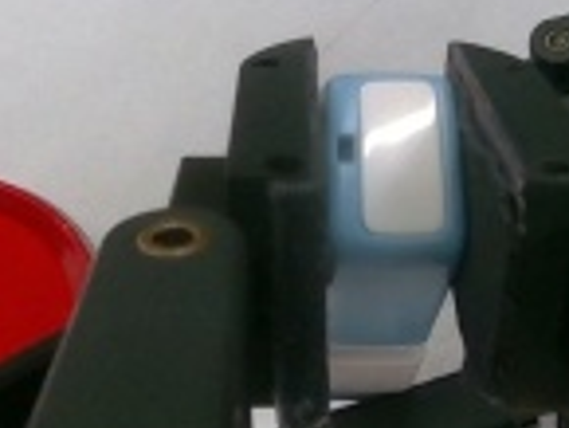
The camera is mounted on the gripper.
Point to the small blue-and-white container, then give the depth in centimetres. (x=390, y=214), 10 cm
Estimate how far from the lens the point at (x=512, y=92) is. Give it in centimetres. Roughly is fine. 10
